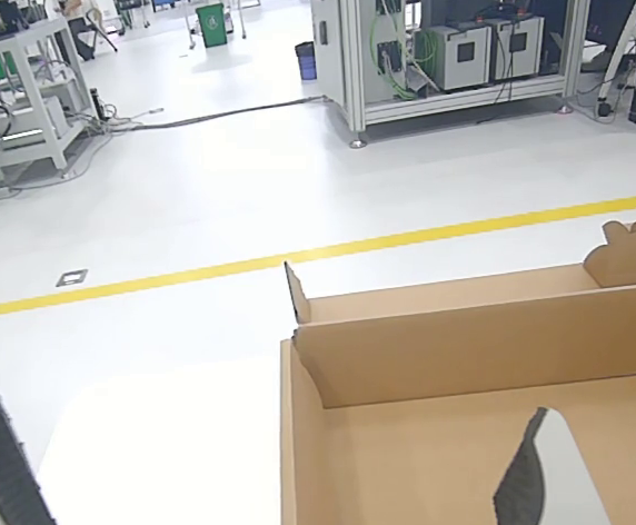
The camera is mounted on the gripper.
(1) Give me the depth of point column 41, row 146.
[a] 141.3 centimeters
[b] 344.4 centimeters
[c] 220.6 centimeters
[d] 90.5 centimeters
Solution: [b] 344.4 centimeters
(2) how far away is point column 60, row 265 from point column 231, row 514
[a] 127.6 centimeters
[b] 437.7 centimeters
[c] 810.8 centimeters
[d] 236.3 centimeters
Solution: [d] 236.3 centimeters
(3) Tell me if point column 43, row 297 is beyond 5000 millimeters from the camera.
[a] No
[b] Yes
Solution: [a] No
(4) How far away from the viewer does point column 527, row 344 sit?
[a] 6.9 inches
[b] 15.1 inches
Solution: [b] 15.1 inches
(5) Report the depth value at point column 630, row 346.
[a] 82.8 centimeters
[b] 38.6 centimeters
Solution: [b] 38.6 centimeters
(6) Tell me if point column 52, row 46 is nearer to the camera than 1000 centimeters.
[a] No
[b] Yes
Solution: [b] Yes
